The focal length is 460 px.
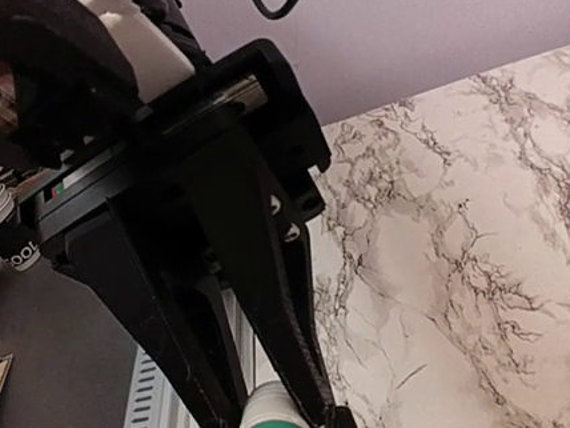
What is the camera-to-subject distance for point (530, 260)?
1.130 feet

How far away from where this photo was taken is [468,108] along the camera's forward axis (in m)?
0.546

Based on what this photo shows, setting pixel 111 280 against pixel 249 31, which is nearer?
pixel 111 280

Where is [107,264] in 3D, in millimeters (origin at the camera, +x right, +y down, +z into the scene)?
(-47, 14, 115)

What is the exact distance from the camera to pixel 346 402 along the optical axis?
31.5 cm

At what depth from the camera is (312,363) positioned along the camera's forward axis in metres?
0.112

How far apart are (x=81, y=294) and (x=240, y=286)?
50.9 centimetres

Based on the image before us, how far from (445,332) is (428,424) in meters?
0.076

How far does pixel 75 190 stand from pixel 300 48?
0.568 m

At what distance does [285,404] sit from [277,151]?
0.257 ft

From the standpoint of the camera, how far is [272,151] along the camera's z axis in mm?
146

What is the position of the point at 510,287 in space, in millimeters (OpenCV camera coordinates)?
(181, 58, 334)

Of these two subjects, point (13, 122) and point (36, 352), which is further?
point (36, 352)

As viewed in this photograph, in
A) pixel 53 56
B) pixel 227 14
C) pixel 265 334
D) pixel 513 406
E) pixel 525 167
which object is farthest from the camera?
pixel 227 14

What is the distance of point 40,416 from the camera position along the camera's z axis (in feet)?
1.316

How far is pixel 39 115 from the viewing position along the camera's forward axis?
82 mm

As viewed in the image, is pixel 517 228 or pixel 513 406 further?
pixel 517 228

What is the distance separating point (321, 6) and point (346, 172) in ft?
0.821

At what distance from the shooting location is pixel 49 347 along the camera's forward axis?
485 millimetres

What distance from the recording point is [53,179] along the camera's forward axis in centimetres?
12.9

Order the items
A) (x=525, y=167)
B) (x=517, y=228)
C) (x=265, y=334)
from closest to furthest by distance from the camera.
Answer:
(x=265, y=334), (x=517, y=228), (x=525, y=167)

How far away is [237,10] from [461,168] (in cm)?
36.8

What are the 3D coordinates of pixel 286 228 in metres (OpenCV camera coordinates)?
(0.001, 0.005, 0.146)
